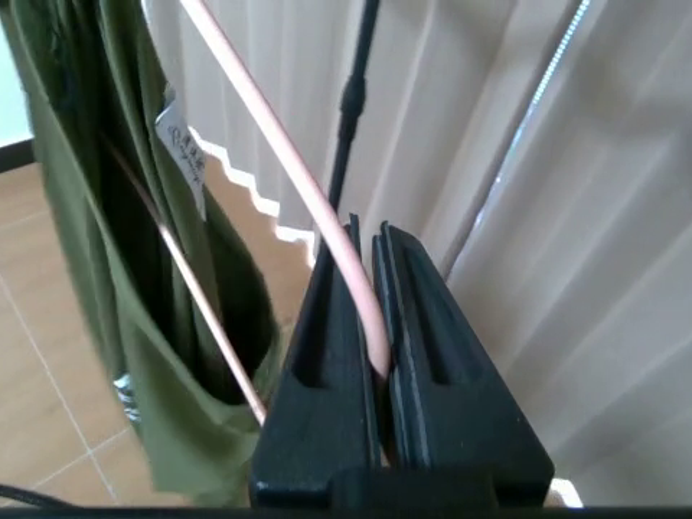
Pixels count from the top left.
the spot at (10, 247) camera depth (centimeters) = 131
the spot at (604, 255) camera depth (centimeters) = 74
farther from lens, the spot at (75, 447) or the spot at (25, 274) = spot at (25, 274)
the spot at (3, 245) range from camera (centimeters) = 131
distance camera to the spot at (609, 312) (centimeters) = 81
